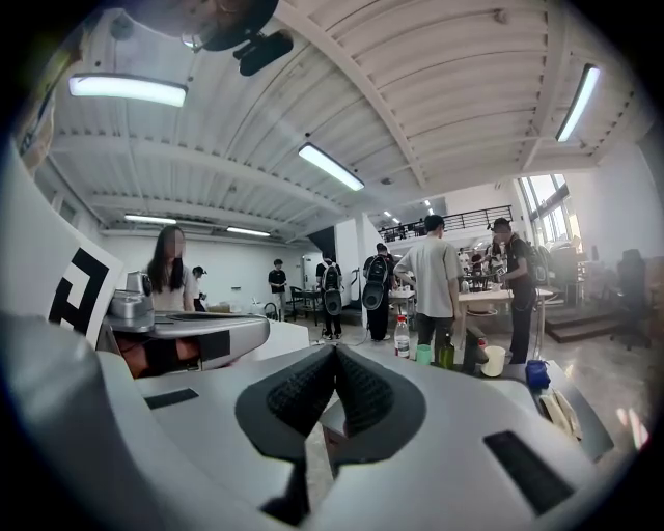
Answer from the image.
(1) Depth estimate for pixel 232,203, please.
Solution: 120.7 in.
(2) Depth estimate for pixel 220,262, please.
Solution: 161.9 in.
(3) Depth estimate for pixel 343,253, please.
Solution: 165.5 in.
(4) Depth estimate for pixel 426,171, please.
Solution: 95.1 in.
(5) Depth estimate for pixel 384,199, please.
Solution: 131.3 in.
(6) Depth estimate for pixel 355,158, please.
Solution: 84.7 in.
